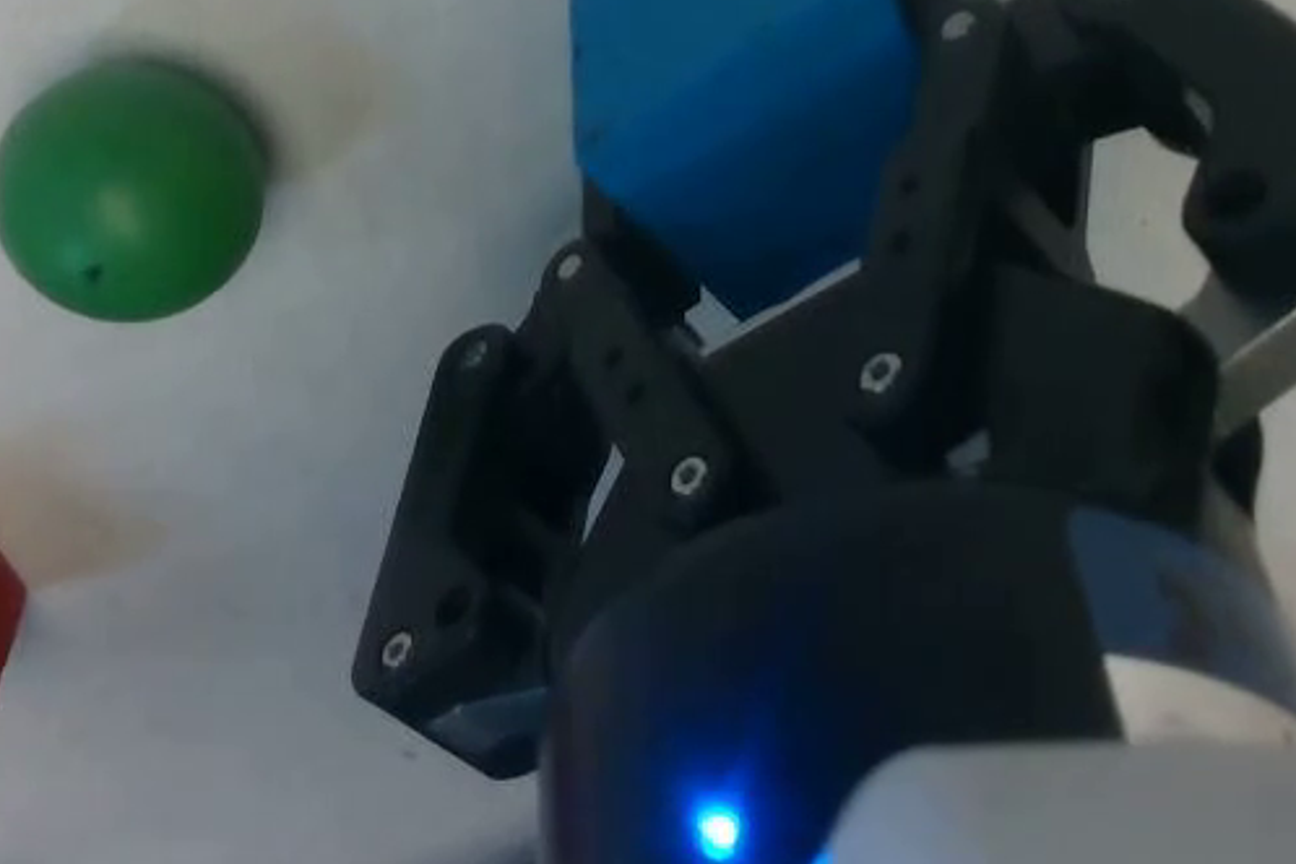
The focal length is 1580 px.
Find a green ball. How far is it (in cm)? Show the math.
Pixel: (128, 173)
Opposite edges: (113, 317), (142, 61)
Size in the image = sqrt((142 - 113)**2 + (317 - 61)**2) = 258 px
True size ~ 4.2 cm
Distance from the camera = focal length * true size / size in the image = 1580 * 4.2 / 258 = 25.7 cm
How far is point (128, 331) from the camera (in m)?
0.320
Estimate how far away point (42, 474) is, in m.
0.350
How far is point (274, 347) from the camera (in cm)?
32.3
